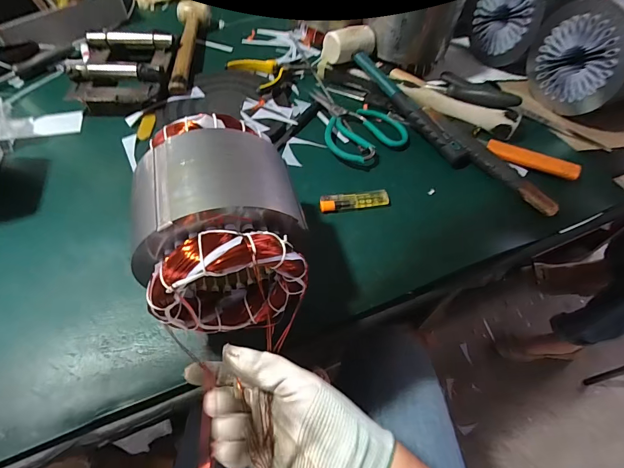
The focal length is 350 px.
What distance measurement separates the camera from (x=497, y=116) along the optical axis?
1.687 feet

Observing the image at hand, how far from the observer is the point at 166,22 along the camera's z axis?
29.01 inches

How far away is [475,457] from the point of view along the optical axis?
0.972 m

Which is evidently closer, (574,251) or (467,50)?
(467,50)

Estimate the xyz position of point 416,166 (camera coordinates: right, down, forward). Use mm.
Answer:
(146, -95, 492)

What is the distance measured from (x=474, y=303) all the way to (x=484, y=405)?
1.029 feet

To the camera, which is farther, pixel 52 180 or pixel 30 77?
pixel 30 77

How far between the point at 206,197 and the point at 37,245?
280mm

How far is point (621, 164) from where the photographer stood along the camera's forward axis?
543 mm

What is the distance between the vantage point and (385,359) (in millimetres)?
550

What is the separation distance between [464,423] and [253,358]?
39.60 inches

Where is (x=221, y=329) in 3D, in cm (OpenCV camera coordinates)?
(-8.5, 9.1, 33.4)

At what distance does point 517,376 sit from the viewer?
1093 millimetres

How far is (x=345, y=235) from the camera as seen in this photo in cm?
42.2

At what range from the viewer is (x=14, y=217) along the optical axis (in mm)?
442

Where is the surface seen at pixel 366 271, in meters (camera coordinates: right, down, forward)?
(0.061, 0.042, 0.395)

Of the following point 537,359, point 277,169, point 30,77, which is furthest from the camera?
point 537,359

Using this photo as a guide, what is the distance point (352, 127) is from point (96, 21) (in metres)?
0.543

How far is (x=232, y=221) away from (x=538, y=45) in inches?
23.62

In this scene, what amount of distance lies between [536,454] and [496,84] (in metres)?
1.013

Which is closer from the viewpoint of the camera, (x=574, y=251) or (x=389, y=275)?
(x=389, y=275)

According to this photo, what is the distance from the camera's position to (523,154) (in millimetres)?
492

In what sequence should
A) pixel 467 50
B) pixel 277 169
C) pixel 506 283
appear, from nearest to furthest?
pixel 277 169 < pixel 467 50 < pixel 506 283
